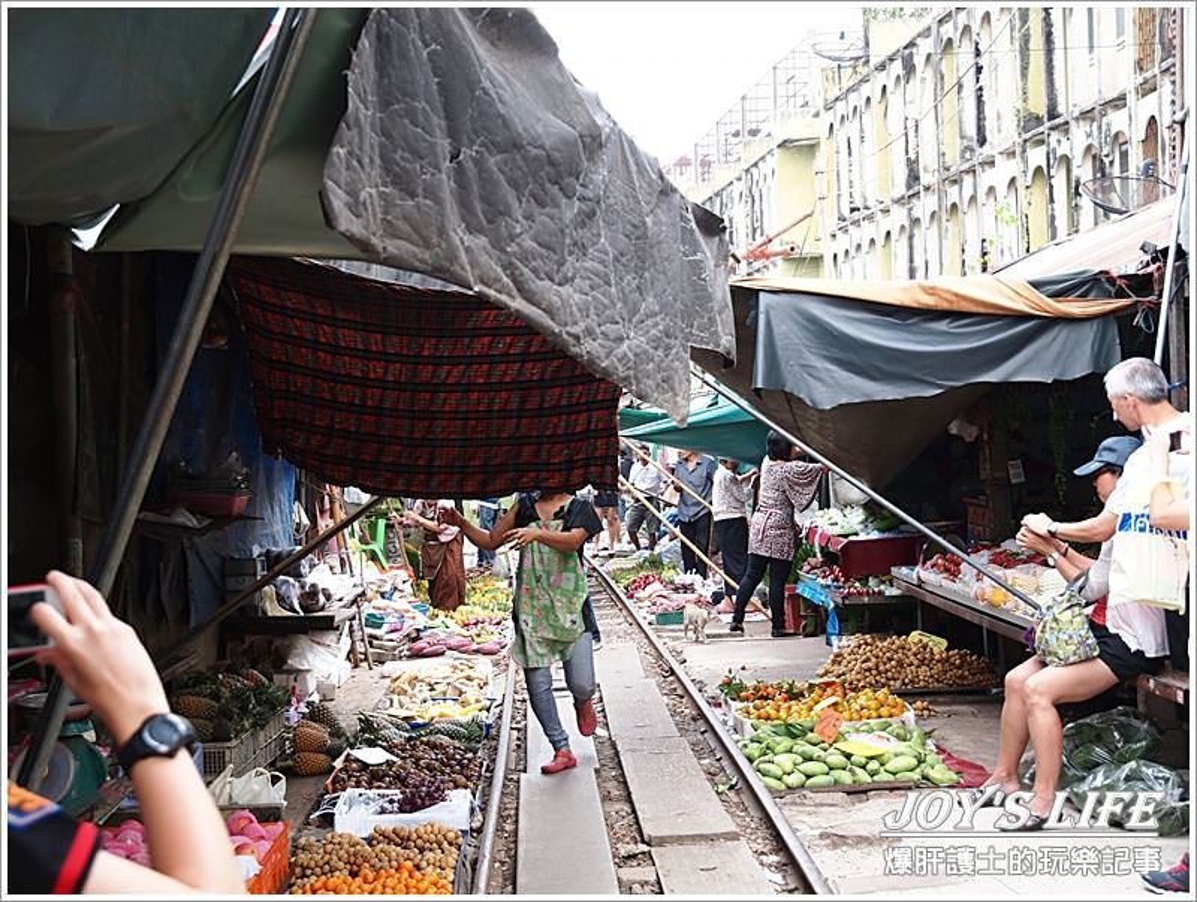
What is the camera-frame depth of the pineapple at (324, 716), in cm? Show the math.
Edges: (306, 706), (339, 722)
Physical size across the view ≈ 26.9 cm
Size in pixels = √((339 - 306)² + (722 - 706)²) = 37 px
Focal length ≈ 1170 px
Depth = focal length · physical size / size in pixels = 1170 · 26.9 / 37 = 850.6 cm
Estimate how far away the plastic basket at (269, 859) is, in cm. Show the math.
Edges: (287, 822), (259, 894)
Physical size across the view ≈ 33.5 cm
Size in pixels = √((287 - 259)² + (894 - 822)²) = 77 px
Depth = focal length · physical size / size in pixels = 1170 · 33.5 / 77 = 509.0 cm
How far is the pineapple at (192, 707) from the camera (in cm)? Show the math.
Edges: (171, 703), (218, 710)
Physical size across the view ≈ 28.0 cm
Size in pixels = √((218 - 171)² + (710 - 703)²) = 48 px
Depth = focal length · physical size / size in pixels = 1170 · 28.0 / 48 = 682.5 cm
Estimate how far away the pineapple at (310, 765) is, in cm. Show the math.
Edges: (292, 763), (332, 763)
Physical size across the view ≈ 25.7 cm
Size in pixels = 332 - 292 = 40 px
Depth = focal length · physical size / size in pixels = 1170 · 25.7 / 40 = 751.7 cm
